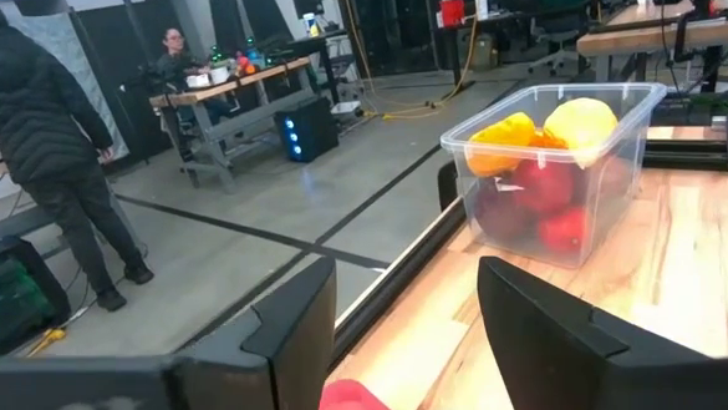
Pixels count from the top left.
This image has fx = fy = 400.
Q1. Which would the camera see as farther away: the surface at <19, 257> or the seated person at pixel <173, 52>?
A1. The seated person at pixel <173, 52>

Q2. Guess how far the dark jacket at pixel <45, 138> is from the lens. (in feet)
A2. Approx. 6.2 ft

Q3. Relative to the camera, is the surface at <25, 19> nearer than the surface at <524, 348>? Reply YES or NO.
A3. NO

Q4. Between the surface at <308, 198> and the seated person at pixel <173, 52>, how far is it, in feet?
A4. Approx. 6.1 ft

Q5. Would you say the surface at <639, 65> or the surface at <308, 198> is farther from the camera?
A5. The surface at <308, 198>

